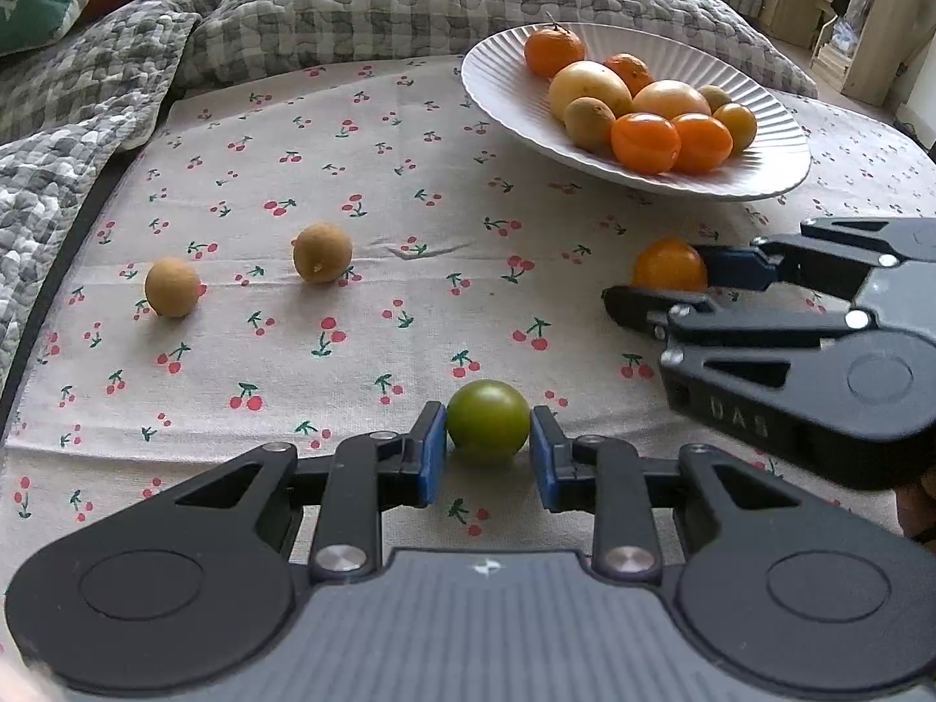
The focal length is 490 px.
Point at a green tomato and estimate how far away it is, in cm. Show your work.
Position in the image: (488, 416)
Edge pixels: (488, 379), (488, 461)
Size in pixels = 461 − 379 = 82 px
Physical size ≈ 2.6 cm
Distance from the camera = focal length × physical size / size in pixels = 490 × 2.6 / 82 = 15.5 cm
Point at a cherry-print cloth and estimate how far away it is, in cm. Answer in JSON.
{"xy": [488, 249], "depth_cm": 22.6}
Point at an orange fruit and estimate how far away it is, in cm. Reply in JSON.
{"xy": [644, 143], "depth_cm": 21.7}
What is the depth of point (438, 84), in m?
0.318
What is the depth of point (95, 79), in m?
0.252
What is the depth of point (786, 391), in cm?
10.1
